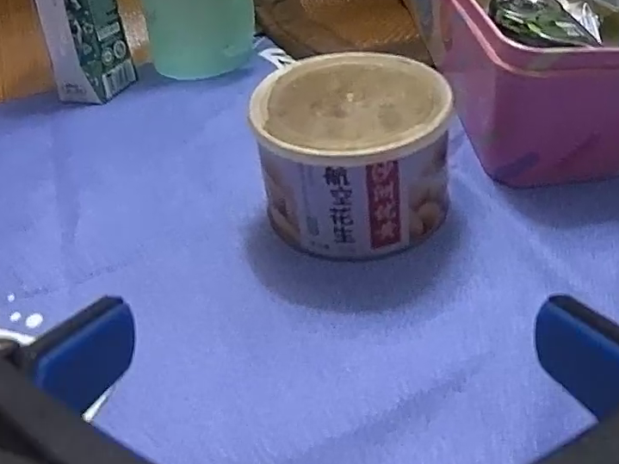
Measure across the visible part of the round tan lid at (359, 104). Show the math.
Real size ≈ 8.2 cm
Opposite edges: (250, 113), (451, 98)
Size in pixels = √((451 - 250)² + (113 - 98)²) = 202 px
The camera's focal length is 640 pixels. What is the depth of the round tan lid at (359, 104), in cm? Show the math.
Distance from the camera = focal length × real size / size in pixels = 640 × 8.2 / 202 = 26.0 cm
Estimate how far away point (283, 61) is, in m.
0.42
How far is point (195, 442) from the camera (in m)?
0.19
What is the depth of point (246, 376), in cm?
20.8
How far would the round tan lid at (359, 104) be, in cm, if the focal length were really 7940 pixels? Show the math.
Distance from the camera = focal length × real size / size in pixels = 7940 × 8.2 / 202 = 322.3 cm
